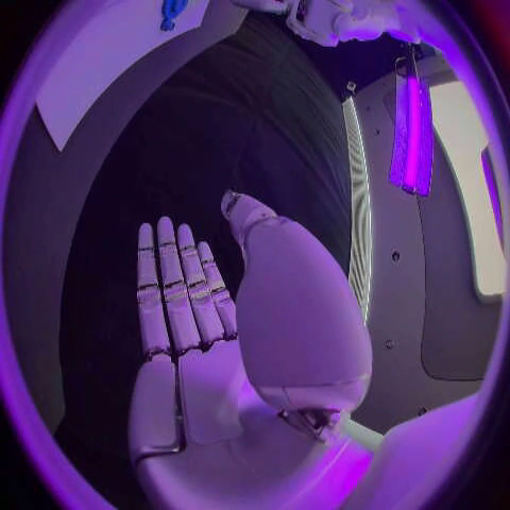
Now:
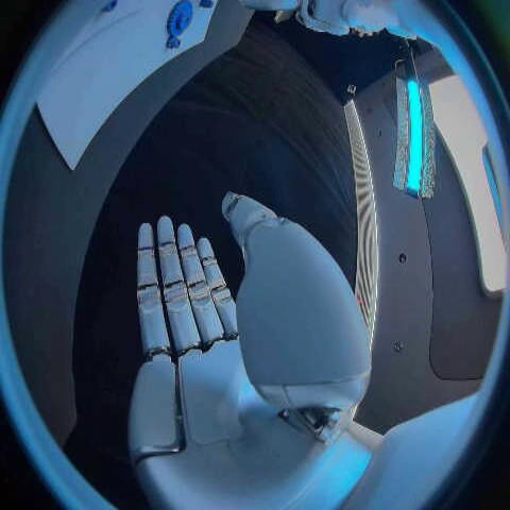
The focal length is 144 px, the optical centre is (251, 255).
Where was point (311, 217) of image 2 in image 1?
[306, 212]
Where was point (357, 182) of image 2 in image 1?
[353, 180]
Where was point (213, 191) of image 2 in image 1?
[206, 183]
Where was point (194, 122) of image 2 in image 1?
[190, 112]
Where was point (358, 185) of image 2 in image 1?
[354, 183]
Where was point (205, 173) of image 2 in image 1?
[199, 164]
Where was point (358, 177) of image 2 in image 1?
[354, 176]
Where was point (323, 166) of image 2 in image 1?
[320, 162]
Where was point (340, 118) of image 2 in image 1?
[338, 115]
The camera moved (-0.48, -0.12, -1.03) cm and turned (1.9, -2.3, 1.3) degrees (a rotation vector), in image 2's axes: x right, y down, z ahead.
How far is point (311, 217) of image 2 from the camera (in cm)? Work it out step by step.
Match in image 1: (306, 212)
Lens distortion: too large to triangulate
Estimated depth ≈ 87.2 cm
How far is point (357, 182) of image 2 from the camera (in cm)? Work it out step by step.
Match in image 1: (353, 180)
Lens distortion: too large to triangulate
Estimated depth ≈ 121.0 cm
